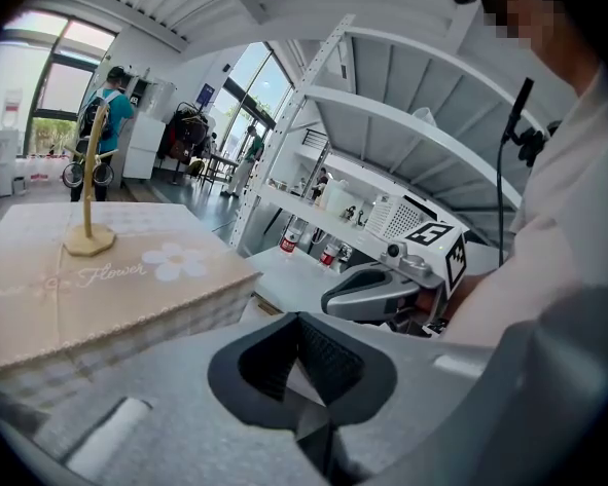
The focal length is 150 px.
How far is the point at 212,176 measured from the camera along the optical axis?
3214 millimetres

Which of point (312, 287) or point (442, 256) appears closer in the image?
point (442, 256)

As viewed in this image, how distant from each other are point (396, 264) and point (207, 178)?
418.5 centimetres

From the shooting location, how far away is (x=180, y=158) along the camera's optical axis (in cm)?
217.2

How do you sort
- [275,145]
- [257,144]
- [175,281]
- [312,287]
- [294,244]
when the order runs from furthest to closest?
1. [257,144]
2. [294,244]
3. [312,287]
4. [275,145]
5. [175,281]

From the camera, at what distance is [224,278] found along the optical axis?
410 millimetres

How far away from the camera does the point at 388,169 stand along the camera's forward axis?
0.882 meters

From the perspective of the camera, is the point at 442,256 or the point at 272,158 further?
the point at 272,158

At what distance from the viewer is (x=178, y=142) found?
2.000m

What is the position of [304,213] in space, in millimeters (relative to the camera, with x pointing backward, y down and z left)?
(-518, -101, 0)

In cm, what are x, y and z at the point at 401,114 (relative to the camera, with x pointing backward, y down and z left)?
(-36.1, -41.0, -31.8)

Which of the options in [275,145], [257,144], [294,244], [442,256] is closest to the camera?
[442,256]

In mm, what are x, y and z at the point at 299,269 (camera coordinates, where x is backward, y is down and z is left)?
(-879, 153, 23)

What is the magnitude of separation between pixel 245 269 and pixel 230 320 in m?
0.222

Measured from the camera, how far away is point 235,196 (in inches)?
134.56

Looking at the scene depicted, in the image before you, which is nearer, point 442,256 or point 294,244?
point 442,256

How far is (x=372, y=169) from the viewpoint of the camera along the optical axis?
0.932m

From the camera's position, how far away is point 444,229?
0.564 feet

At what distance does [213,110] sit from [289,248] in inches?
165.62

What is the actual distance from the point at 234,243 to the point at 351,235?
0.471 metres

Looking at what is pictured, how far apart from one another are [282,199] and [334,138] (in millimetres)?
598

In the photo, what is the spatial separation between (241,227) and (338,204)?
403mm

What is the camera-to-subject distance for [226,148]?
3.656 meters
